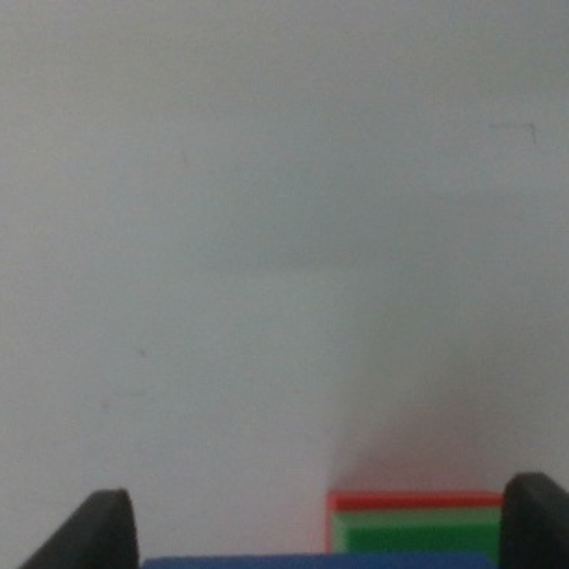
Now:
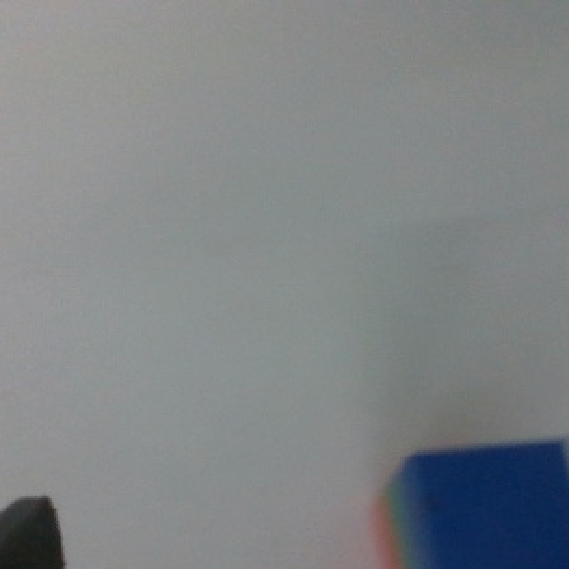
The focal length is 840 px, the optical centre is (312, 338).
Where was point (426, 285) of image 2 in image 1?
[433, 139]
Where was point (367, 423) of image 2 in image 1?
[308, 347]
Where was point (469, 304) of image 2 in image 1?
[495, 178]
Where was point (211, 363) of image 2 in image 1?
[76, 221]
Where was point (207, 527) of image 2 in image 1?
[39, 478]
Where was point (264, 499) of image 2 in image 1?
[134, 446]
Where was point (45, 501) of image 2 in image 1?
on the gripper
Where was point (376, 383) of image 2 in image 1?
[331, 287]
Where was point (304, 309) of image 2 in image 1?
[234, 153]
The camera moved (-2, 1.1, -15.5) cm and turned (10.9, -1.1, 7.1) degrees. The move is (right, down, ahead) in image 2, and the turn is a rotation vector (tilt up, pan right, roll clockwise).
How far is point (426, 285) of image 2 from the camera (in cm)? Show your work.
Same point in image 1: (433, 139)
Lens distortion: small
With the camera's turn undone = (433, 139) rotated by (-10.9, 1.1, -7.1) degrees = (431, 288)
Parallax in x = 431 − 426 = 5 px, too small to triangulate
Depth by eye ≈ 43.9 cm
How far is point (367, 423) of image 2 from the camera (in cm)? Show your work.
Same point in image 1: (308, 347)
Lens distortion: small
With the camera's turn undone = (308, 347) rotated by (-10.9, 1.1, -7.1) degrees = (335, 508)
Parallax in y = 508 − 423 = 85 px
Pixels from centre = 508 − 338 = 170 px
Depth = (focal length × move down − pixels from centre × move ahead) / parallax = (840 × 1.1 − 170 × (-15.5)) / 85 = (924 − (-2635)) / 85 = 3559 / 85 = 41.9 cm
